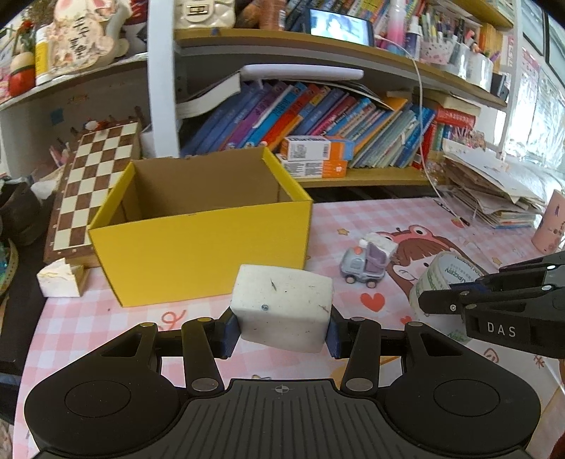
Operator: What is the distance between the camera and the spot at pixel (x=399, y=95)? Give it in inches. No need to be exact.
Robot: 23 inches from the camera.
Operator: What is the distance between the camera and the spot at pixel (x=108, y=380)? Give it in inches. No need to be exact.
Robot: 2 inches from the camera.
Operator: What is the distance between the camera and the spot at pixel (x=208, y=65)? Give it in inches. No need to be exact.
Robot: 21 inches from the camera.
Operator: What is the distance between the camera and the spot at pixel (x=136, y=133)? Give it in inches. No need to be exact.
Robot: 16 inches from the camera.
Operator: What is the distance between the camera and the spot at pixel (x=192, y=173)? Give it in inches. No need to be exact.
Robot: 17 inches from the camera.
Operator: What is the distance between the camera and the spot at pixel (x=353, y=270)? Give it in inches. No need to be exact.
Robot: 13 inches from the camera.
